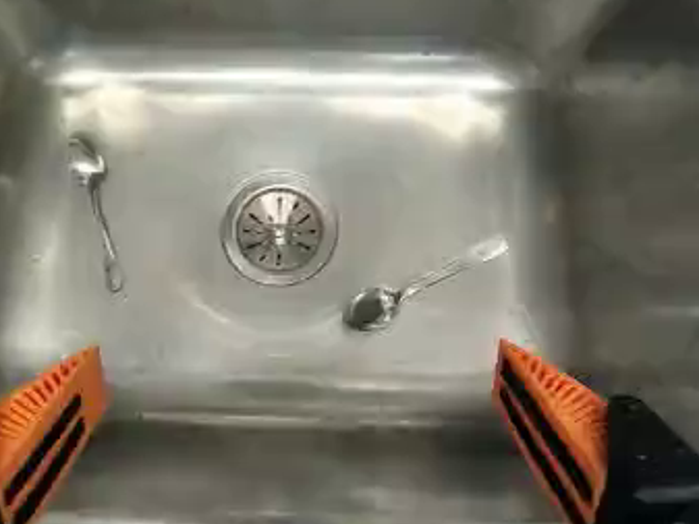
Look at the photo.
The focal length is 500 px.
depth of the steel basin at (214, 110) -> About 0.482 m.
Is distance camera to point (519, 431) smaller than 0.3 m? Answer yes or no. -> Yes
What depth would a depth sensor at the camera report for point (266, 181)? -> Point (266, 181) sits about 0.484 m away.
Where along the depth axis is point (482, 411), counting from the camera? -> About 0.447 m.
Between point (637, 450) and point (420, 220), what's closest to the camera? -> Point (637, 450) sits closer.
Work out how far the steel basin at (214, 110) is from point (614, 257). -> Roughly 0.375 m in a straight line.
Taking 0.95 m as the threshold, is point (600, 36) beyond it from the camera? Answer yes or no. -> No
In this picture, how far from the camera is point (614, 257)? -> Somewhere near 0.396 m.
